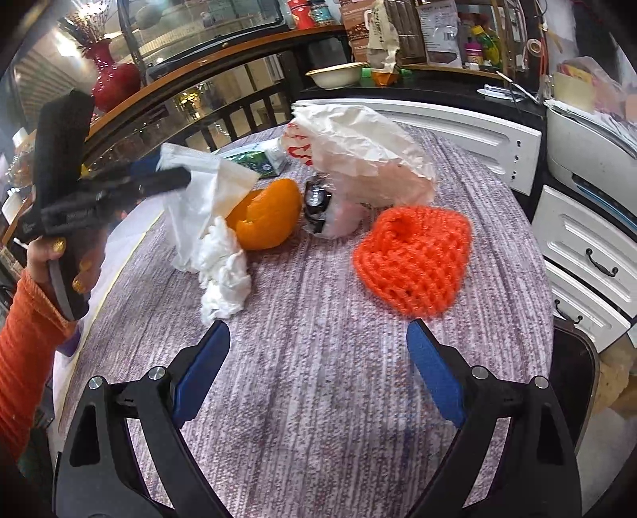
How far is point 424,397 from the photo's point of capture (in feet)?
0.37

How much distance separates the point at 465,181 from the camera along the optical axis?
22.5 cm

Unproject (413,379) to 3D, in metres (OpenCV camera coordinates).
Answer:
(0.054, 0.070, 0.122)

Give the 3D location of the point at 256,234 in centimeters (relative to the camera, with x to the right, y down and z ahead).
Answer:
(-4.8, -1.8, 18.2)

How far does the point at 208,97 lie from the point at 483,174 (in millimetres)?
1391

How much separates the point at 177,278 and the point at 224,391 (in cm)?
15.4

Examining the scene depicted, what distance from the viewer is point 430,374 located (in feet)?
0.28

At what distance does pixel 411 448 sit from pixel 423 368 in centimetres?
5.4

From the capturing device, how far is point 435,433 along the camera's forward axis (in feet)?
0.31

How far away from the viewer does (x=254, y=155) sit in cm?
31.1

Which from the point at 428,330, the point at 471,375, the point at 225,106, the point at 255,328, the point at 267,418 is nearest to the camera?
the point at 471,375

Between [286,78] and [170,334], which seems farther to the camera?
[286,78]

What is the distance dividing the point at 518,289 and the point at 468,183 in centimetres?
13.7

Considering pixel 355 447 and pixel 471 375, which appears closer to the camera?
pixel 471 375

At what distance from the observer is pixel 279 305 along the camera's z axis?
184mm

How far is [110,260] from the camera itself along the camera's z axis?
1.142ft

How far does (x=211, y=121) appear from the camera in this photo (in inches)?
43.64

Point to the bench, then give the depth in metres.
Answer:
[319, 397], 0.129 metres
